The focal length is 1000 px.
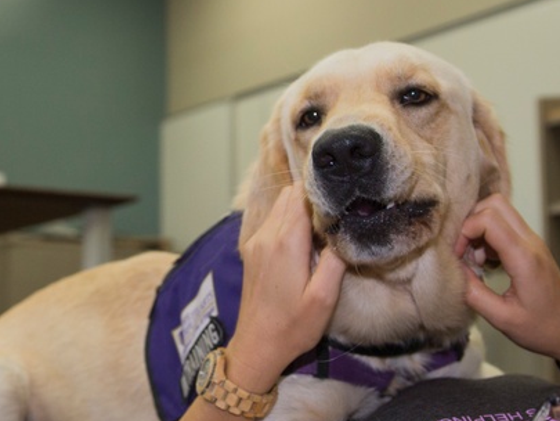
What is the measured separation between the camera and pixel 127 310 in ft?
5.41

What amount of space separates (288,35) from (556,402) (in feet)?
23.1

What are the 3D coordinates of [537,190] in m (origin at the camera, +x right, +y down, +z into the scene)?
(1.43, -0.11, 5.70)

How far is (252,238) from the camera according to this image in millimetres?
1259

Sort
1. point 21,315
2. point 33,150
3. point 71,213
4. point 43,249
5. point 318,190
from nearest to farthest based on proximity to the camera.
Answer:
1. point 318,190
2. point 21,315
3. point 71,213
4. point 43,249
5. point 33,150

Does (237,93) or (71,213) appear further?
(237,93)

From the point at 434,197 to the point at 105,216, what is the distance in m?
2.81

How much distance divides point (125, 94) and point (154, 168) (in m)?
0.69

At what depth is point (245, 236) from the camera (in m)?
1.36

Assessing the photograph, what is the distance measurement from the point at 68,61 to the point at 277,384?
7.84 metres

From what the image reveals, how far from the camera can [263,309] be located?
3.76 feet

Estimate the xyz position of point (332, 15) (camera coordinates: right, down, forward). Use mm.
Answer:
(376, -1412, 7484)

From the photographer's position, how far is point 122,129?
29.0ft

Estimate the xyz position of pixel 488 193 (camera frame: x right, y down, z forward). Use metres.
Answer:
(0.31, -0.02, 1.53)

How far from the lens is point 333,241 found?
4.07 feet

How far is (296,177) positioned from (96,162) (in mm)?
7502

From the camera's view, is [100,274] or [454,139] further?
[100,274]

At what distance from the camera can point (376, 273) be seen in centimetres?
132

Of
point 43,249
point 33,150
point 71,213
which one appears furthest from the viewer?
point 33,150

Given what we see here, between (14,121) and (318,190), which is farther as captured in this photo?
(14,121)

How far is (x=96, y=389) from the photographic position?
62.3 inches

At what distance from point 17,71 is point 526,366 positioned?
5.44m

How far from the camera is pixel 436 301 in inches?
52.8
